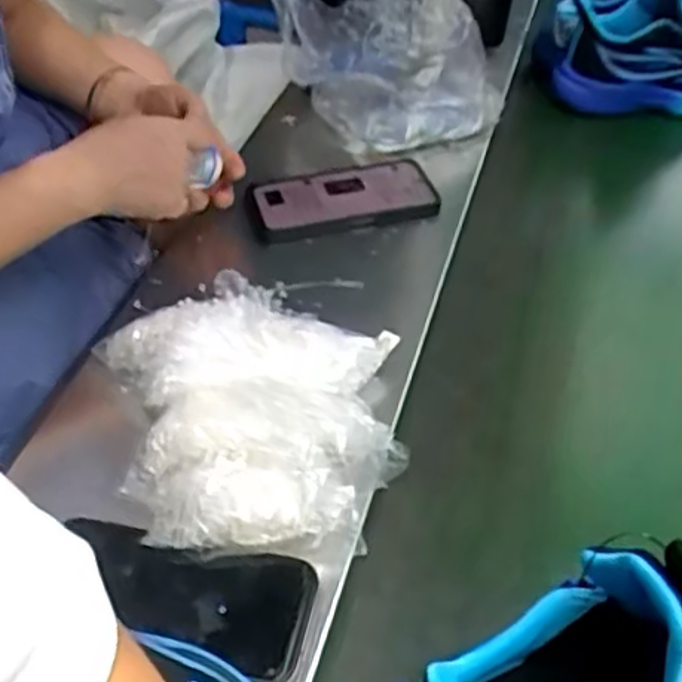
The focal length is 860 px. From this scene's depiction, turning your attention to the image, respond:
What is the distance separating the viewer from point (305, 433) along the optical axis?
0.511 meters

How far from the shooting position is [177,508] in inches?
20.05

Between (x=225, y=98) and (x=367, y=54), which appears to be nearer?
(x=367, y=54)

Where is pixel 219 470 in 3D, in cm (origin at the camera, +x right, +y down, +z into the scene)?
(-7.2, 7.7, 51.1)

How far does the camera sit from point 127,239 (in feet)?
2.774

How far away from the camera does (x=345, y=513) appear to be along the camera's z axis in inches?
19.95

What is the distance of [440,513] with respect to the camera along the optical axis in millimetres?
559

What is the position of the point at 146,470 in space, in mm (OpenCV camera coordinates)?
(-118, 78, 523)

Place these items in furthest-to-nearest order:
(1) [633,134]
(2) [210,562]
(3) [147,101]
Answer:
1. (1) [633,134]
2. (3) [147,101]
3. (2) [210,562]

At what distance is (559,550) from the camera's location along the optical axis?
552 millimetres

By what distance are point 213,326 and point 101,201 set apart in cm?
12.3

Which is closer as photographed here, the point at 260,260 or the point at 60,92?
the point at 260,260

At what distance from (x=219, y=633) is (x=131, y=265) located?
45.0 cm

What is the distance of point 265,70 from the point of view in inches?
46.78

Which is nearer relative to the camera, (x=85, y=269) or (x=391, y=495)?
(x=391, y=495)

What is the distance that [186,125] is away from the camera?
67.0cm

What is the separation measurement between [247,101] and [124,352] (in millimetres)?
690

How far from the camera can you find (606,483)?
23.58 inches

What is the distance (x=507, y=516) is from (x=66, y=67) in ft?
1.961

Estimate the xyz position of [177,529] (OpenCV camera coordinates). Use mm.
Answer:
(-96, 111, 507)

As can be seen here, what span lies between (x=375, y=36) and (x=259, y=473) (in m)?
0.501

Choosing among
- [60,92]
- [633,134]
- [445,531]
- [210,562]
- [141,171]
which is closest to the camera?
[210,562]

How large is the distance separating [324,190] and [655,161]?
1.301 ft
